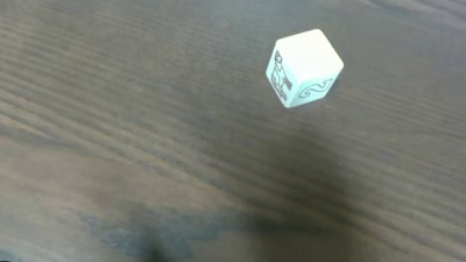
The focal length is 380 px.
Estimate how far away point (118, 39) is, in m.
0.25
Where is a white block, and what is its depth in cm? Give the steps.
Pixel: (306, 65)
Endpoints: (270, 83), (335, 50)
Span in pixels = √((335 - 270)² + (83 - 50)²) = 73 px
Actual span ≈ 4.0 cm
Depth = focal length · actual span / span in pixels = 380 · 4.0 / 73 = 20.8 cm
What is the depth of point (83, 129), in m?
0.22
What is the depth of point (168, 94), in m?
0.23
